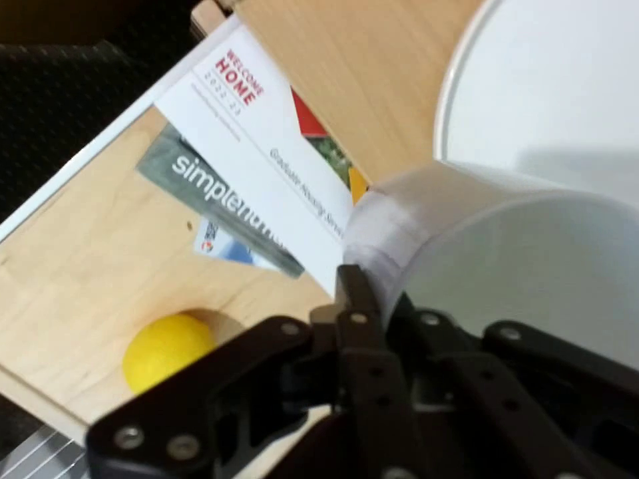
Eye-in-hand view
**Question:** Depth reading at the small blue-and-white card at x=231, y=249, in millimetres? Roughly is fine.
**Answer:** 379 millimeters

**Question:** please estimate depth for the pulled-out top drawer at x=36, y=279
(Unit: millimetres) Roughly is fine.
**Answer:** 350 millimeters

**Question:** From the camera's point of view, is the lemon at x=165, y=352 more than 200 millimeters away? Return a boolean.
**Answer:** true

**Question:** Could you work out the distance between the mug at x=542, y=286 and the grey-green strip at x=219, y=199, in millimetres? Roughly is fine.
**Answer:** 230 millimeters

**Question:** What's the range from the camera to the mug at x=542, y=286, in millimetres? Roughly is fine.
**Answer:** 210 millimeters

